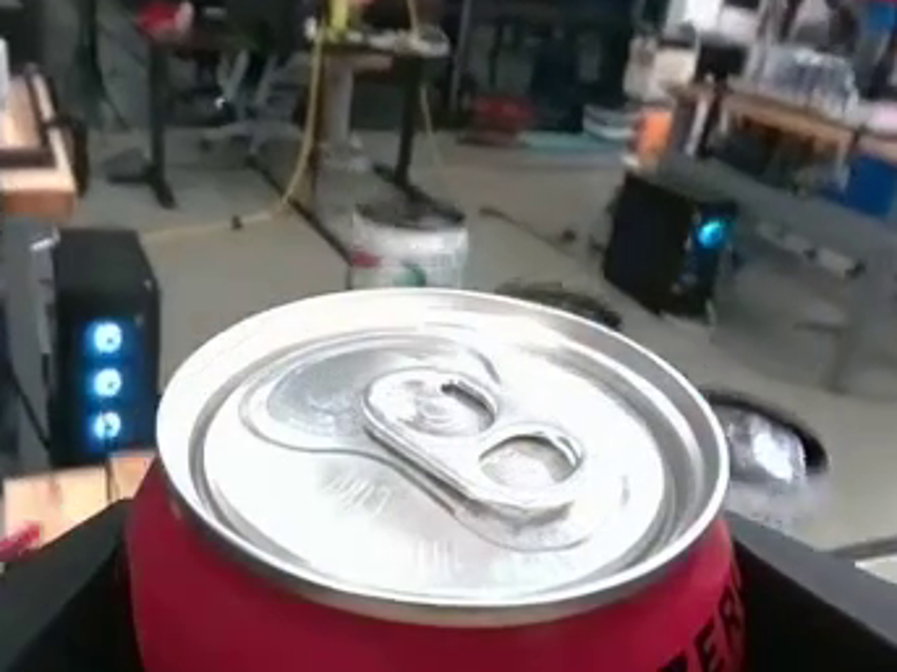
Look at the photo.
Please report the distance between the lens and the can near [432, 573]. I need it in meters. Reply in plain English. The can near [432, 573] is at a depth of 0.063 m.
